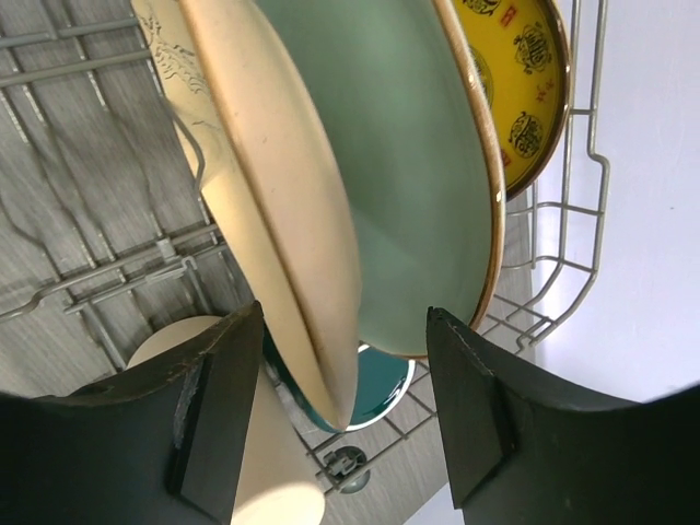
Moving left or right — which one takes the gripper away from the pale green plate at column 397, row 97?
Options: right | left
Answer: left
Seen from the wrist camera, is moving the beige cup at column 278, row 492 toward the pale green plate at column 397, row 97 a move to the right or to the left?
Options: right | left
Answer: right
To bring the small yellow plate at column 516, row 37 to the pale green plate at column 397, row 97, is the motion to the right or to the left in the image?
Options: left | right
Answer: left
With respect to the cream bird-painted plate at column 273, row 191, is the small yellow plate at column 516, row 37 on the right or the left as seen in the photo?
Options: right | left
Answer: right
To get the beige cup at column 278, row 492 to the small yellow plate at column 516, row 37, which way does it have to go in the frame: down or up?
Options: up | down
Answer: up
